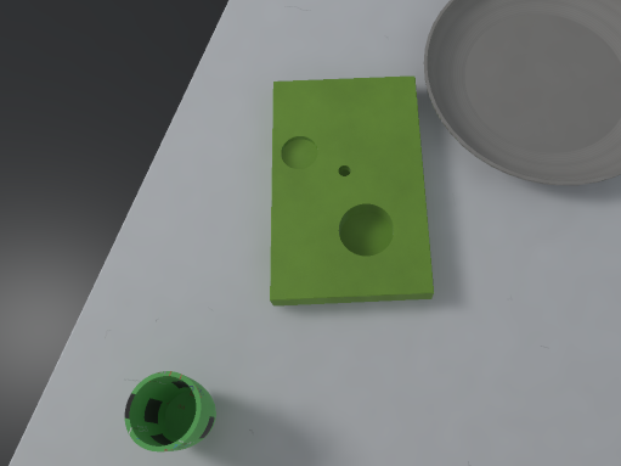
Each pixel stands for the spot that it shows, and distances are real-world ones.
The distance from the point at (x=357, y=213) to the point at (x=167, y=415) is 22 cm.
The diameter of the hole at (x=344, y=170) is 1 cm.
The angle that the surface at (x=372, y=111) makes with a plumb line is 90°.
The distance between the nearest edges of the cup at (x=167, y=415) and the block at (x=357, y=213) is 8 cm.
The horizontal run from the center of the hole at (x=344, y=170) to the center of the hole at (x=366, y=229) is 6 cm.
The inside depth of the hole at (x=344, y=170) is 1 cm.
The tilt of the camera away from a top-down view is 19°.
